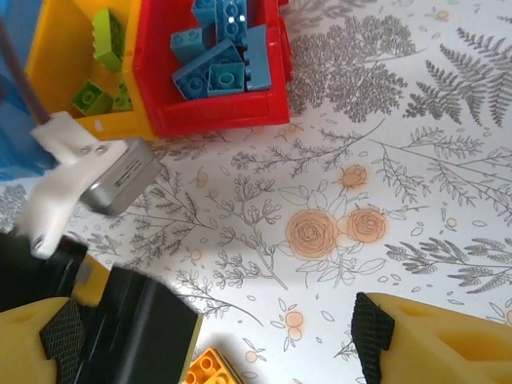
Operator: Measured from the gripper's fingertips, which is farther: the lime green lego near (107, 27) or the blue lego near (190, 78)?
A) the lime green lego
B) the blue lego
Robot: A
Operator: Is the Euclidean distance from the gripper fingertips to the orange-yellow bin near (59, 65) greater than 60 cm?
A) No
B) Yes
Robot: A
